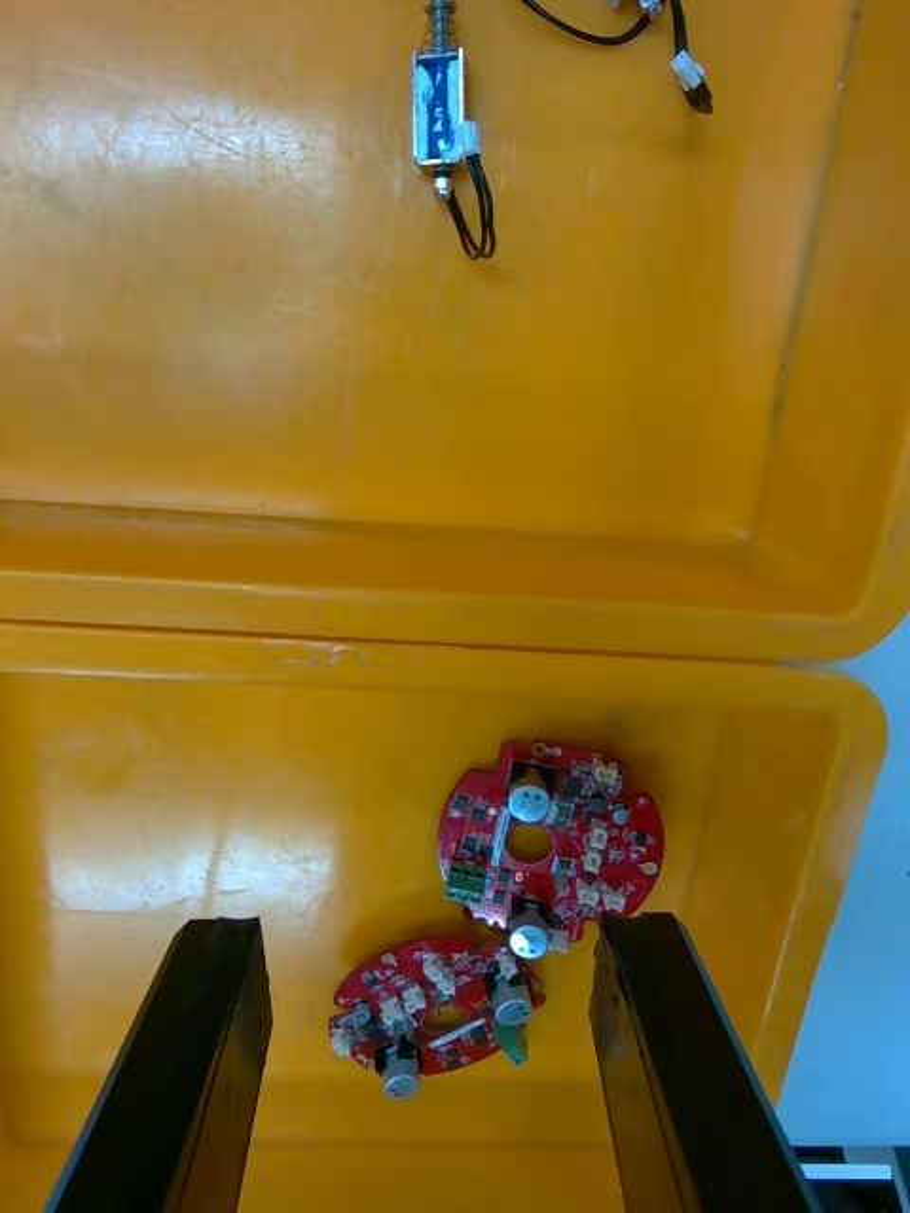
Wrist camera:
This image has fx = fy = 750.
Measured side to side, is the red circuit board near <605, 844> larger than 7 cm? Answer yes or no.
yes
